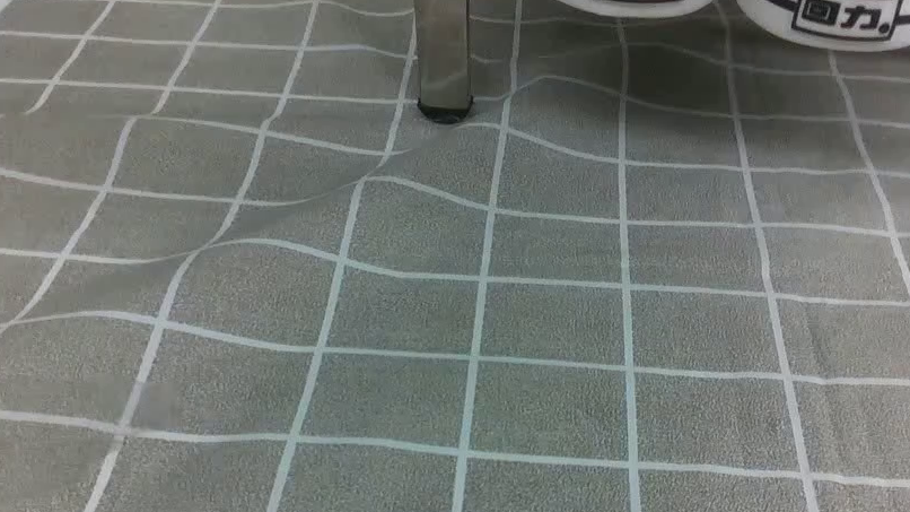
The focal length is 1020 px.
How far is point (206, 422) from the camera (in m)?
0.290
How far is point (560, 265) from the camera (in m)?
0.346
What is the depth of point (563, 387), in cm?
30.3
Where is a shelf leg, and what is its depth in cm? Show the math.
Pixel: (444, 53)
Opposite edges: (415, 55), (470, 53)
Span in the image = √((470 − 415)² + (55 − 53)²) = 55 px
Physical span ≈ 2.1 cm
Depth = focal length × physical span ÷ span in the image = 1020 × 2.1 ÷ 55 = 38.9 cm
